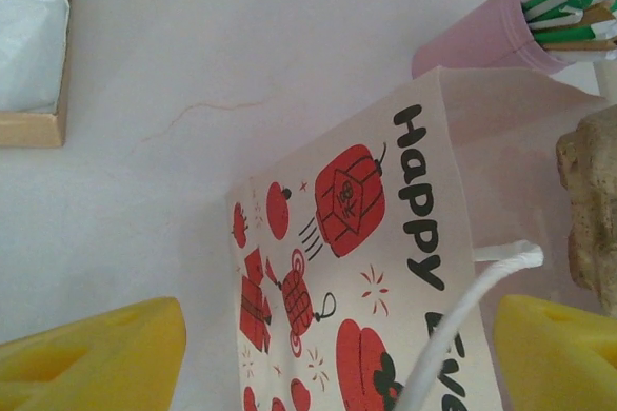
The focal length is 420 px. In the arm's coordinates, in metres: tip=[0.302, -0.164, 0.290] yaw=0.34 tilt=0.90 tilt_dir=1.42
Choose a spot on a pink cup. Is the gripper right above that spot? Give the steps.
Pink cup: pixel (492, 37)
Going straight down, the gripper lands at: (158, 304)
Error right in the image ≈ 0.263 m
Error up in the image ≈ 0.248 m
Image right, in the arm's axes = (cos(yaw), sin(yaw)) = (cos(0.34), sin(0.34)) = (0.943, 0.333)
Image up, in the arm's axes = (-sin(yaw), cos(yaw)) = (-0.333, 0.943)
Move = error right × image right + error up × image up = 0.263 × (0.943, 0.333) + 0.248 × (-0.333, 0.943) = (0.165, 0.321) m
New position = tip + move = (0.302, -0.164) + (0.165, 0.321) = (0.467, 0.157) m
Distance to move = √(0.165² + 0.321²) = 0.361 m
Lined up (within 0.02 m)? 0.361 ≥ 0.02, so no
